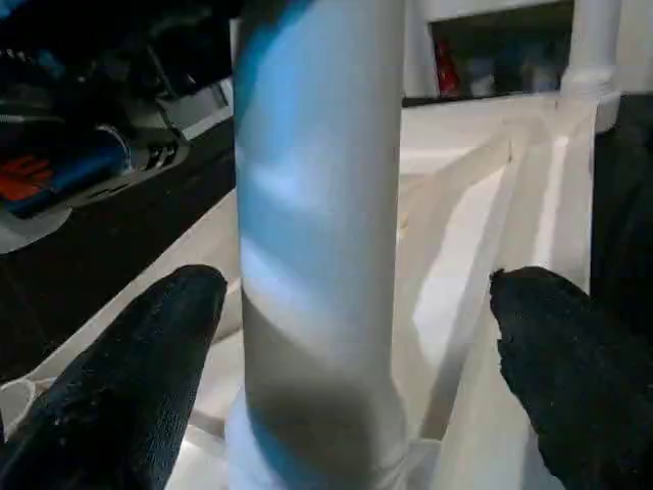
the leg seen at (316, 205) distance from lens	8.4 cm.
point (482, 275) distance from lens	28.9 cm.
point (227, 384) distance from lens	27.1 cm.
point (466, 456) distance from lens	18.4 cm.
point (483, 421) distance from lens	19.5 cm.
